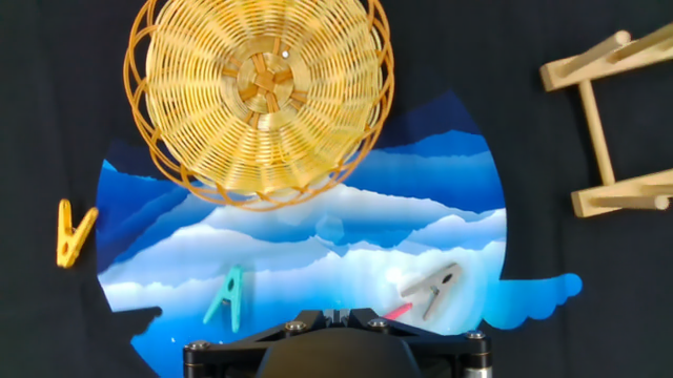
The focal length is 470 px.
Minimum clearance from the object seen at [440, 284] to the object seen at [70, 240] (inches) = 10.9
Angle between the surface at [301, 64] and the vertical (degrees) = 89
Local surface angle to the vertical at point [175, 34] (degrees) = 60
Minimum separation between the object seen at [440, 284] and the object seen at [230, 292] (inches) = 5.5
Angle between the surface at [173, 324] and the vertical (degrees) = 90
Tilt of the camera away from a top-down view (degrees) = 2
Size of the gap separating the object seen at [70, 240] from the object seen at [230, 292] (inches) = 4.9
